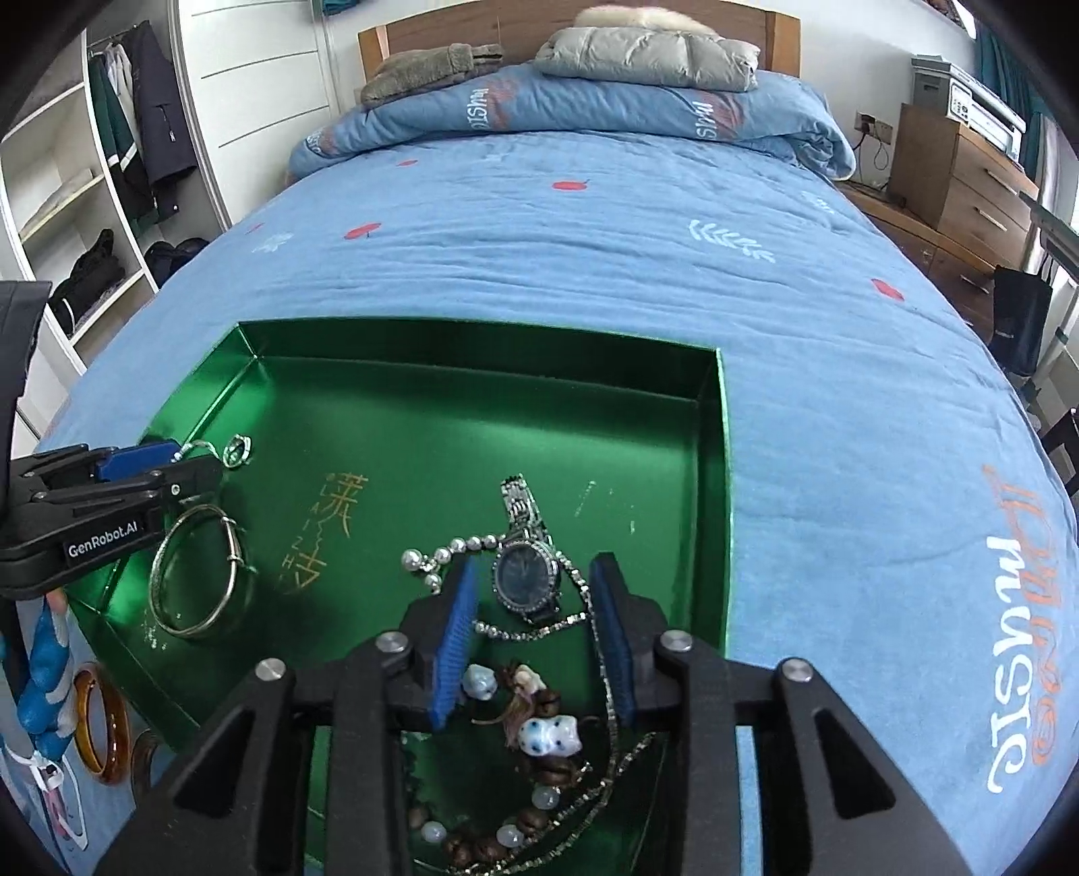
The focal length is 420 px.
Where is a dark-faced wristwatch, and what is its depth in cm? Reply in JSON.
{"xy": [526, 573], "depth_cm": 12.7}
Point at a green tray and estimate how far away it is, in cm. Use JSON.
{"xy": [388, 430], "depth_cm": 18.8}
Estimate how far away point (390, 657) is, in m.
0.071
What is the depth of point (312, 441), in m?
0.189
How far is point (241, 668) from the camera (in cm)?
11.9
